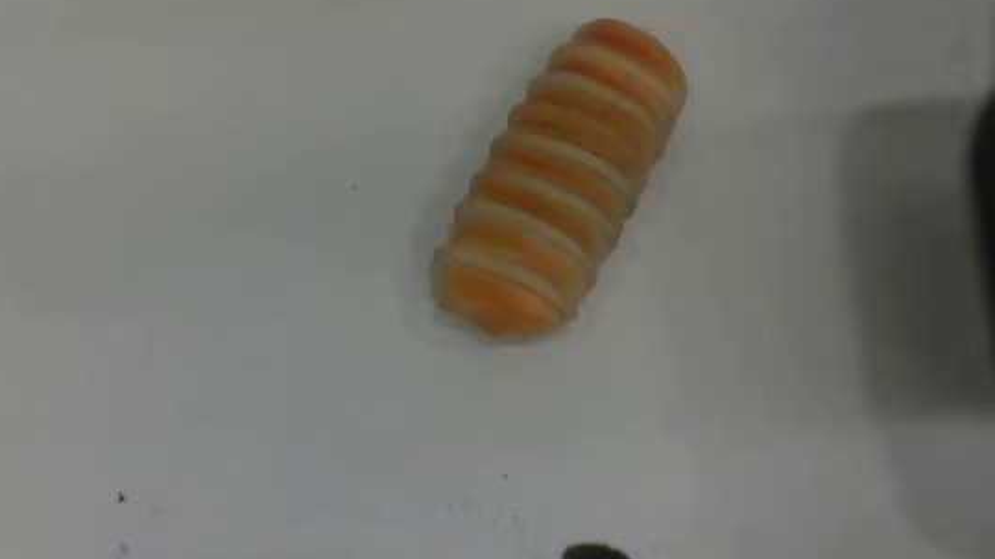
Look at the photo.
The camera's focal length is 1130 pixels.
With the gripper opened to 10 cm, will the bread fit between the fingers?
Answer:
Yes.
Work out how far the bread is from the camera's viewpoint. (Unit: cm)
Answer:
45.4 cm.
Length of the bread (longest side)? (Unit: cm)
Answer:
14.5 cm.
